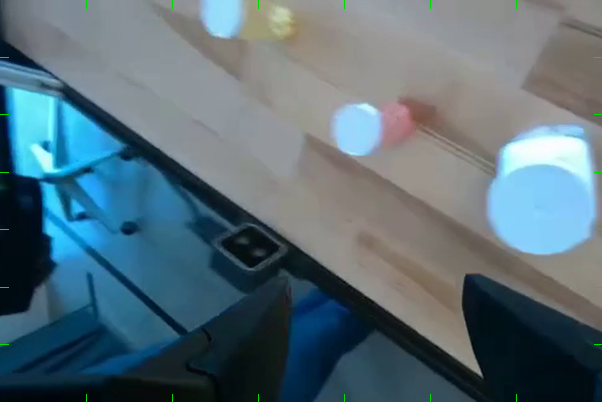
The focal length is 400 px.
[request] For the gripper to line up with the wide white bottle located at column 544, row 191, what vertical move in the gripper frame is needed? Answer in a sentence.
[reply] The vertical component of the wide white bottle located at column 544, row 191's offset from the gripper axis, in the wrist image, is 1.2cm up.
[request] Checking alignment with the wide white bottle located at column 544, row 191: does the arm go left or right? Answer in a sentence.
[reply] With the gripper as reference, the wide white bottle located at column 544, row 191 sits to the right.
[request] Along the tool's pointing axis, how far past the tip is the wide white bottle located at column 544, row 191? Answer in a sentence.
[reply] Only counting the approach direction, the wide white bottle located at column 544, row 191 is forward of the fingertip plane by 5.4cm.
